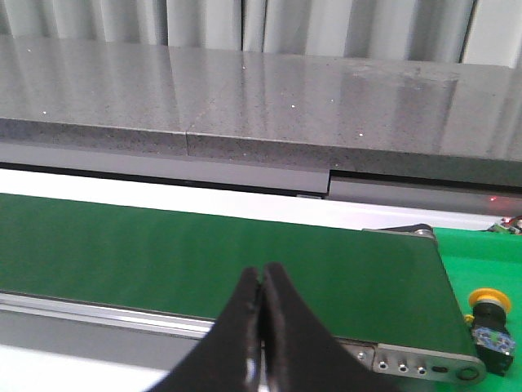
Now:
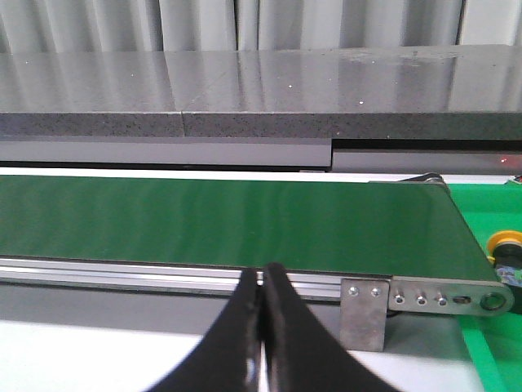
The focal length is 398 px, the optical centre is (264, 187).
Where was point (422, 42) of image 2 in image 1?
[426, 54]
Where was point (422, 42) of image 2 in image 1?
[426, 56]
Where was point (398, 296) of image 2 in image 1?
[382, 363]
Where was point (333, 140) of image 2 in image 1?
[332, 171]
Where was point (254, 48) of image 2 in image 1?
[260, 49]
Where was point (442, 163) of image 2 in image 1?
[434, 199]
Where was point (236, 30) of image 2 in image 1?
[241, 29]
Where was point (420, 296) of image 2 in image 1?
[402, 364]
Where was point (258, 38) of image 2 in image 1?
[263, 39]
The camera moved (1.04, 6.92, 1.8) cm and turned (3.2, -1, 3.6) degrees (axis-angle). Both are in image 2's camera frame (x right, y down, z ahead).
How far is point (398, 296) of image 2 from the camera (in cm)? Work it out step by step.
Match in image 1: (382, 363)
Lens distortion: small
Corrected for the turn = (382, 363) rotated by (-3.2, 1, -3.6) degrees = (405, 383)
Disparity in y = 383 - 296 = 87 px
Pixels from centre = 383 - 187 = 196 px
Depth = (focal length * move down - pixels from centre * move ahead) / disparity = (398 * 6.92 - 196 * 1.8) / 87 = (2754.16 - 352.8) / 87 = 2401.36 / 87 = 27.6 cm
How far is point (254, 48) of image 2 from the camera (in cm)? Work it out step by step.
Match in image 1: (260, 49)
Lens distortion: small
Corrected for the turn = (260, 49) rotated by (-3.2, 1, -3.6) degrees = (259, 74)
Disparity in y = 74 - 48 = 26 px
Pixels from centre = 74 - 187 = -113 px
Depth = (focal length * move down - pixels from centre * move ahead) / disparity = (398 * 6.92 - (-113) * 1.8) / 26 = (2754.16 - (-203.4)) / 26 = 2957.56 / 26 = 113.8 cm
